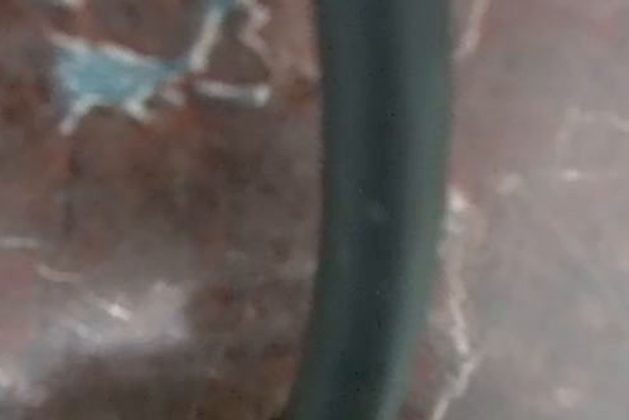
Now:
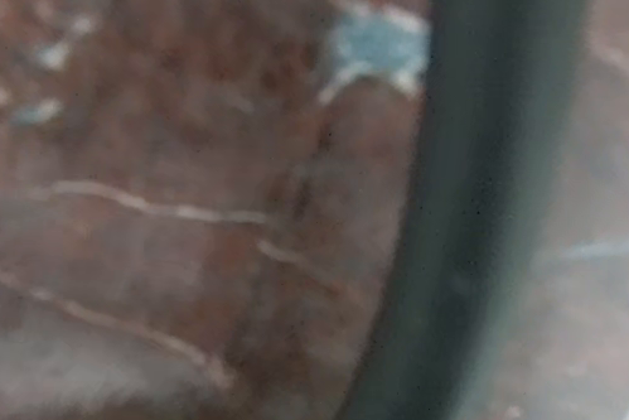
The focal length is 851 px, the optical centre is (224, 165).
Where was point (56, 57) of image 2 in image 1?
out of view
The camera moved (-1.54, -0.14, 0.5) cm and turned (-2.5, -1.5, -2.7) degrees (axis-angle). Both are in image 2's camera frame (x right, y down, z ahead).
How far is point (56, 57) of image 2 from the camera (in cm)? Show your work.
Same point in image 1: out of view, so can't triangulate
Depth ≈ 5.0 cm
